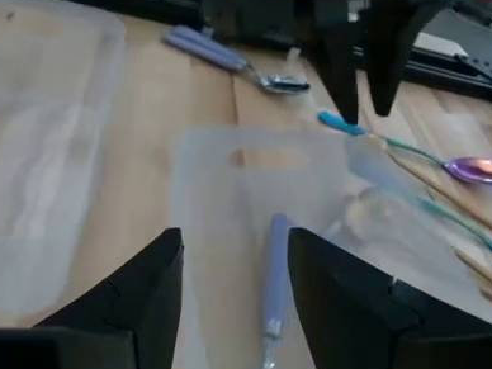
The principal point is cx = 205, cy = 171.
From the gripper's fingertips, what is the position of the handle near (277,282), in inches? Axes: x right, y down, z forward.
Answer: 1.5, 2.1, 6.4
